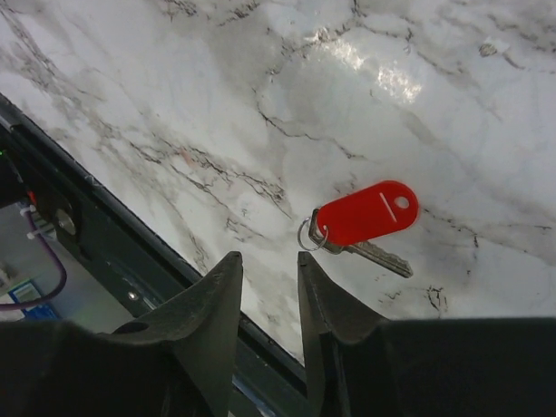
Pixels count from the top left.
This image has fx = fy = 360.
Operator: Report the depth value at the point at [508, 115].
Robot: Depth: 11.0 cm.
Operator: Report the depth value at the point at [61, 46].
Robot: Depth: 23.8 cm.
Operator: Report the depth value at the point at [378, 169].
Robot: Depth: 14.5 cm.
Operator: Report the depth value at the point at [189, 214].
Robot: Depth: 24.1 cm.
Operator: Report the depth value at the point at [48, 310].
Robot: Depth: 61.6 cm.
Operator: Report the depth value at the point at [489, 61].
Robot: Depth: 10.7 cm.
